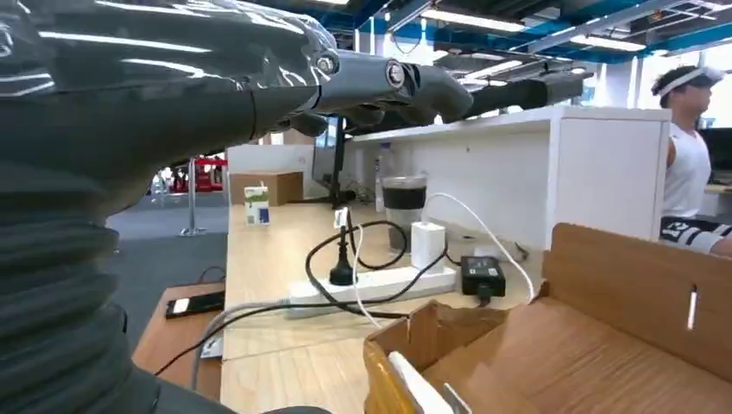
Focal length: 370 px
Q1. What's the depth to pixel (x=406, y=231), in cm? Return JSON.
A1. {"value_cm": 65.9}

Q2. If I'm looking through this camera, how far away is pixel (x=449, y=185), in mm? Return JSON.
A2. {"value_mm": 858}

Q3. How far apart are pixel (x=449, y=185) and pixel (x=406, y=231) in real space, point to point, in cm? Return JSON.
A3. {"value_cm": 25.0}

